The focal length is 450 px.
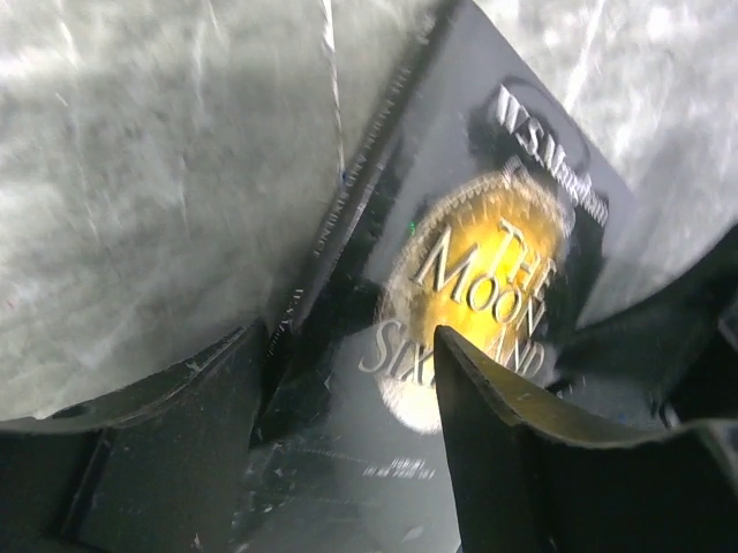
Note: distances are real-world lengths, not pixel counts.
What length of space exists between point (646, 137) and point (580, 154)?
81mm

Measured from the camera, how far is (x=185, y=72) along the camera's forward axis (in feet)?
0.380

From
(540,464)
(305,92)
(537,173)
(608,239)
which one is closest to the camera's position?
(540,464)

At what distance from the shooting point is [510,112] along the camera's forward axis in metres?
0.160

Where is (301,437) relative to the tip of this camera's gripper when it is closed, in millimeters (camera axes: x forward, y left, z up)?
(6, 17, -37)

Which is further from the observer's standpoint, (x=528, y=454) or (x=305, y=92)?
(x=305, y=92)

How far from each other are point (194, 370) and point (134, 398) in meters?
0.017

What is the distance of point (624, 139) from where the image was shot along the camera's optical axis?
22.9cm

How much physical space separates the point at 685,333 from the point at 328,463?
186 mm

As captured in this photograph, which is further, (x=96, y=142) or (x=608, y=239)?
(x=608, y=239)

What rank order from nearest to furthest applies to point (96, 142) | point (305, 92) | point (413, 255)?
point (96, 142), point (305, 92), point (413, 255)

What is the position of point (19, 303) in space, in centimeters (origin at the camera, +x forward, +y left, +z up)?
(11.3, 8.8, -0.6)

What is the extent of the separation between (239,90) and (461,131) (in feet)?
0.237

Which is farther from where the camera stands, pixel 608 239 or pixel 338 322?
pixel 608 239

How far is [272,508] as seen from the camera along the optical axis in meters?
0.160

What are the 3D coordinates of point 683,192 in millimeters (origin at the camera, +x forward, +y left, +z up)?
(281, -199, 55)

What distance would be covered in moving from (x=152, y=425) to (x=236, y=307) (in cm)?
7.6

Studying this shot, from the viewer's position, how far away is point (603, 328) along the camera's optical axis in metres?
0.229

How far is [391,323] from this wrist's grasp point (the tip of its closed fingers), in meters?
0.017

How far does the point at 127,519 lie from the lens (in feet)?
0.220

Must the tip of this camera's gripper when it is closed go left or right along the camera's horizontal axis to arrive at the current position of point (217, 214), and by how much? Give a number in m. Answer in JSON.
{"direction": "left", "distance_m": 0.038}

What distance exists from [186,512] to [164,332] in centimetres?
6.3

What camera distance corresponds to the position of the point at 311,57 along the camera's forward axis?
13.2 cm

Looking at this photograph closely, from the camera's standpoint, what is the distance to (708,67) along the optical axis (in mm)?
249

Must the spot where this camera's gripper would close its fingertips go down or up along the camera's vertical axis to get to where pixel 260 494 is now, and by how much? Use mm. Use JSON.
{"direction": "down", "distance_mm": 57}

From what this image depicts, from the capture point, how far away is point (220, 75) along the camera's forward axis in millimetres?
121

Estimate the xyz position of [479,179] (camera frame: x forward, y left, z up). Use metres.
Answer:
(0.160, -0.040, 0.036)
